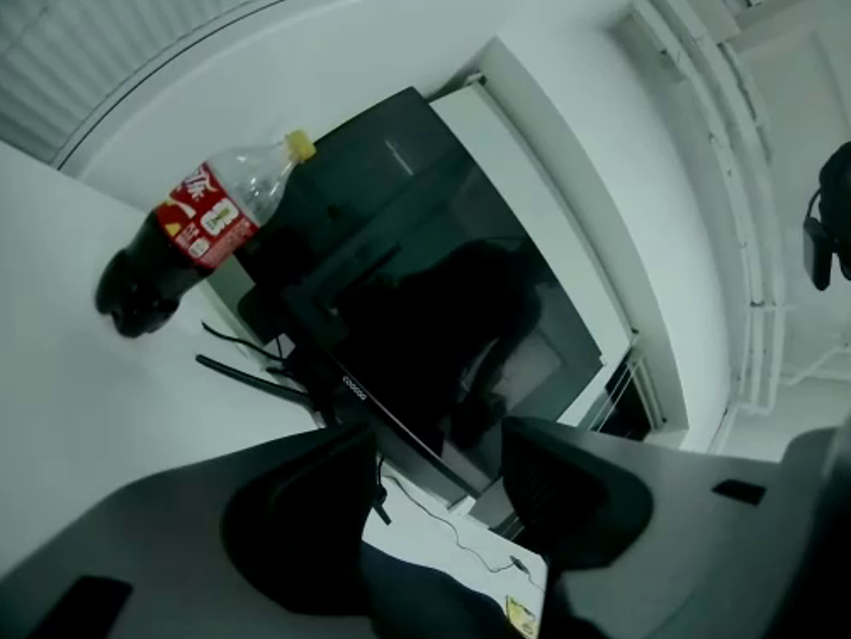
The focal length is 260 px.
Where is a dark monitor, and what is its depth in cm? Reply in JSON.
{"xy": [391, 260], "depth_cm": 35.3}
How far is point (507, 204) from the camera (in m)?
0.401
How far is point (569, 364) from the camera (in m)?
0.439
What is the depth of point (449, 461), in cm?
38.1
